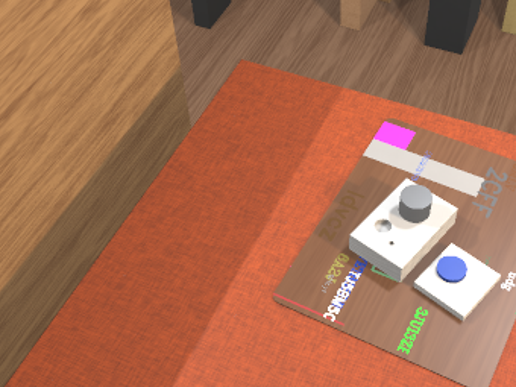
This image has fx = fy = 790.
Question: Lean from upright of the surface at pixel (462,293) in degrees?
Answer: 90

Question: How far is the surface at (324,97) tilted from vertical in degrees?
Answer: 90

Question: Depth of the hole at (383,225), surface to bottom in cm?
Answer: 0.9

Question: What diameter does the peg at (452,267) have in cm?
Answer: 4.0

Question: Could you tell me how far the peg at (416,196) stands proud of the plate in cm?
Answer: 3.0

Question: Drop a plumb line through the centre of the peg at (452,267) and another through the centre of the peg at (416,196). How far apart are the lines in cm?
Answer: 9.6

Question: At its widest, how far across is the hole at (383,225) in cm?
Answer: 2.4

